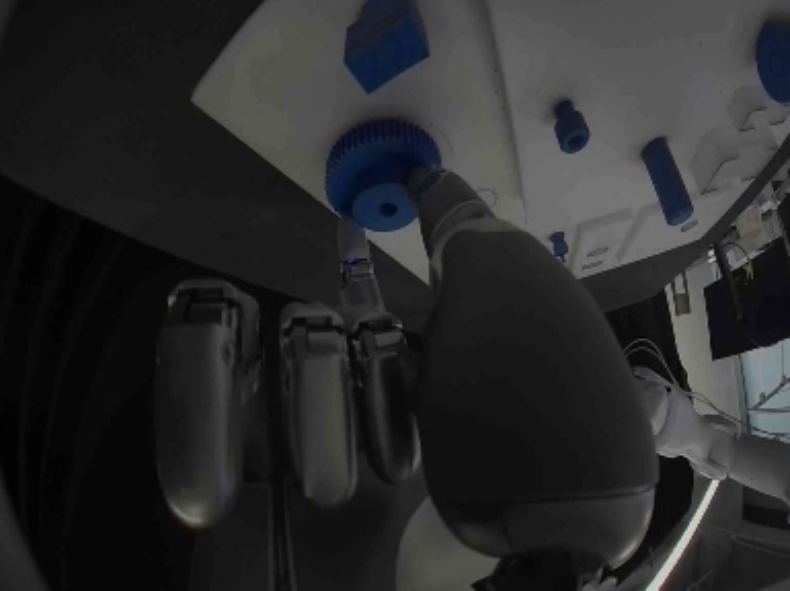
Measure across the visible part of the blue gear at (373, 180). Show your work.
Actual size: about 4.9 cm
Edge pixels: (355, 221), (401, 122)
Apparent size = sqrt((401 - 355)^2 + (221 - 122)^2) = 109 px
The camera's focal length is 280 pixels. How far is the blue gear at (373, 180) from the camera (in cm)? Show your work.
Distance from the camera = focal length * actual size / apparent size = 280 * 4.9 / 109 = 12.6 cm
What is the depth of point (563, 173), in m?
0.137
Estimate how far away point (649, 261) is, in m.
0.348
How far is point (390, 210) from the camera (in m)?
0.146
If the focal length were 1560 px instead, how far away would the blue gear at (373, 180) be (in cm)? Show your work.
Distance from the camera = focal length * actual size / apparent size = 1560 * 4.9 / 109 = 70.1 cm
